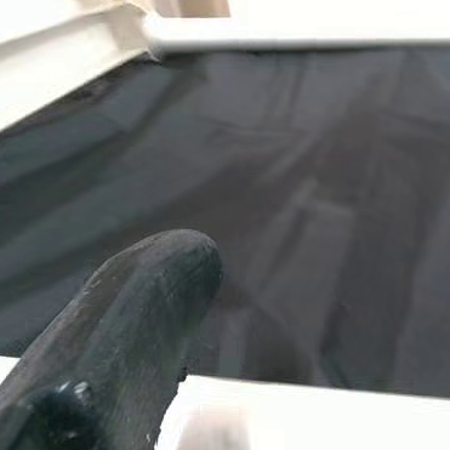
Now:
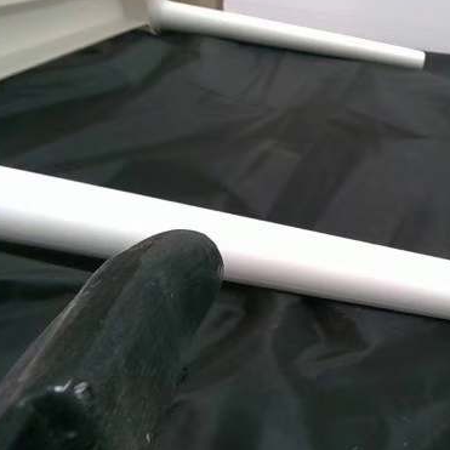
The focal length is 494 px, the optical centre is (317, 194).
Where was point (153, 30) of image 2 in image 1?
[154, 57]
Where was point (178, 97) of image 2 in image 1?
[183, 138]
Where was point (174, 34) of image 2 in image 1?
[177, 57]
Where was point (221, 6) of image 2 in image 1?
[227, 13]
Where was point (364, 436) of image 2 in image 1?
out of view
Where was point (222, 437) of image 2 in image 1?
out of view
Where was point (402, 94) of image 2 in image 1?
out of view
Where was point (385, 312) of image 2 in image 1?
out of view
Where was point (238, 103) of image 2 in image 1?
[258, 133]
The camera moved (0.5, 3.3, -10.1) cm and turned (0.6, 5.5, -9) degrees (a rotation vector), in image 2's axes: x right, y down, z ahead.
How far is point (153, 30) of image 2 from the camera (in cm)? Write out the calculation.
Same point in image 1: (154, 57)
Lens distortion: small
With the camera's turn undone = (154, 57) rotated by (-0.6, -5.5, 9) degrees = (125, 29)
Shift in x = 125 - 153 = -28 px
Pixels from centre = 125 - 317 = -192 px
Depth = (focal length · move right - pixels from centre · move ahead) / shift = (494 · 0.5 - (-192) · (-10.1)) / (-28) = (247 - 1939.2) / (-28) = -1692.2 / (-28) = 60.4 cm
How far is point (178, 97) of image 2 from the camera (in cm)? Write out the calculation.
Same point in image 1: (183, 138)
Lens distortion: small
With the camera's turn undone = (183, 138) rotated by (-0.6, -5.5, 9) degrees = (141, 117)
Shift in x = 141 - 178 = -37 px
Pixels from centre = 141 - 317 = -176 px
Depth = (focal length · move right - pixels from centre · move ahead) / shift = (494 · 0.5 - (-176) · (-10.1)) / (-37) = (247 - 1777.6) / (-37) = -1530.6 / (-37) = 41.4 cm
